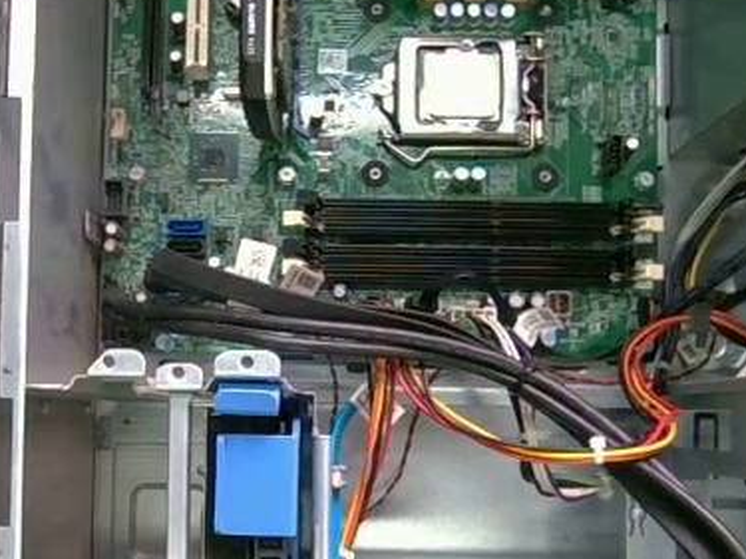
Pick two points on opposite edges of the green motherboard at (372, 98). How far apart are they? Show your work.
Physical span: about 24.5 cm
Endpoints: (110, 98), (655, 98)
Apparent span = 655 - 110 = 545 px
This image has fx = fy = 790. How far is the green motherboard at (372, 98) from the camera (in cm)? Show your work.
Depth = focal length * physical span / apparent span = 790 * 24.5 / 545 = 35.5 cm
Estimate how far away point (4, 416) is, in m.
0.196
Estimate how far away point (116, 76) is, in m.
0.354
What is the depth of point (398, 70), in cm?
34.9
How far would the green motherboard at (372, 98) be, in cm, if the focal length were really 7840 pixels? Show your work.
Depth = focal length * physical span / apparent span = 7840 * 24.5 / 545 = 352.4 cm
